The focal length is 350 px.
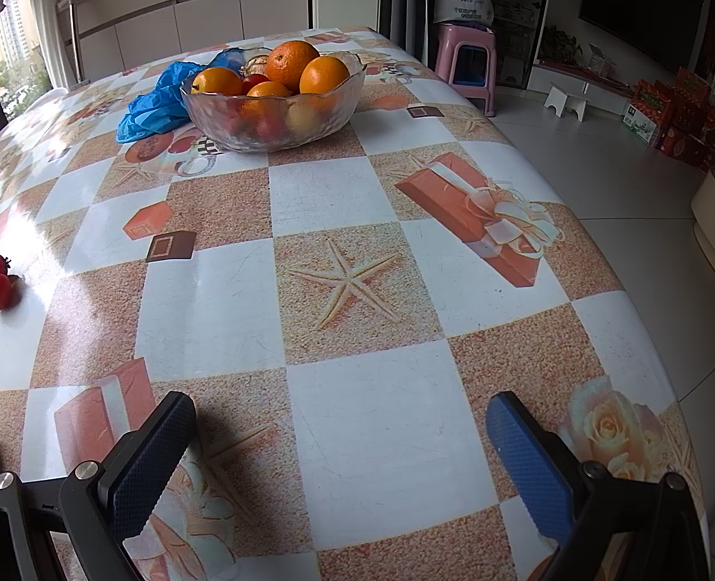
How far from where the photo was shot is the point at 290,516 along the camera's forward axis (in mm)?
90

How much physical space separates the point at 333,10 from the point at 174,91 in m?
1.293

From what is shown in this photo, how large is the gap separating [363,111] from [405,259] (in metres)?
0.156

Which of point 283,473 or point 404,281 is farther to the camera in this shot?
point 404,281

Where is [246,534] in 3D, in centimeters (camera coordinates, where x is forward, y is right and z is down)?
(8.5, -3.4, 7.7)

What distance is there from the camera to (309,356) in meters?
0.124

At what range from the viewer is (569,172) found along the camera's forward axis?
129.0 centimetres

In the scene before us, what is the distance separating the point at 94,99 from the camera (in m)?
0.333

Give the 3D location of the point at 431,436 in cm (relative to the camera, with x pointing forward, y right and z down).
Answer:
(10.8, 2.6, 4.9)

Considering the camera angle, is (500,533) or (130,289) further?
(130,289)

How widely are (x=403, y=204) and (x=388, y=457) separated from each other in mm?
125

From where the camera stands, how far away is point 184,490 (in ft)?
0.297

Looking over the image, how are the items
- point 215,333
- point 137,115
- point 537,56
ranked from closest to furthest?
point 215,333
point 137,115
point 537,56

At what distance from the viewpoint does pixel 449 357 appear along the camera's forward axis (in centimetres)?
12.6

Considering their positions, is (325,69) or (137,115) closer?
(325,69)

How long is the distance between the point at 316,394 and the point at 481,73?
1.794 m

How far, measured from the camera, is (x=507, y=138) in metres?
0.231

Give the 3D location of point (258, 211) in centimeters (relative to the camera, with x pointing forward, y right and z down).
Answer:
(17.2, -5.1, -4.2)

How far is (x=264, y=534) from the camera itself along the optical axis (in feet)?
0.280

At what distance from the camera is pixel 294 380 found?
4.66 inches

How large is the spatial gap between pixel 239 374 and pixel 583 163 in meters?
1.843

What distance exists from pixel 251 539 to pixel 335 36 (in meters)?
0.585

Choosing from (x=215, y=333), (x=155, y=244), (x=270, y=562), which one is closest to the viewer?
(x=270, y=562)
